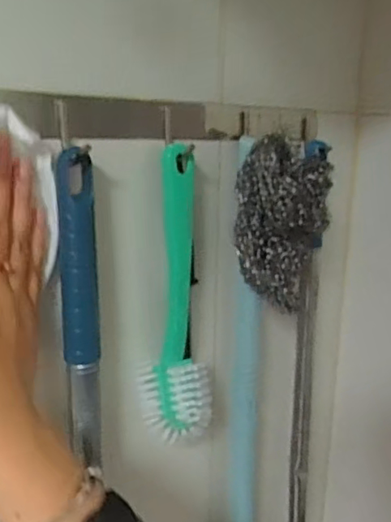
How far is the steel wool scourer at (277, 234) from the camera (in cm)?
42.1
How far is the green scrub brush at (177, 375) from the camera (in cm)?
39.6
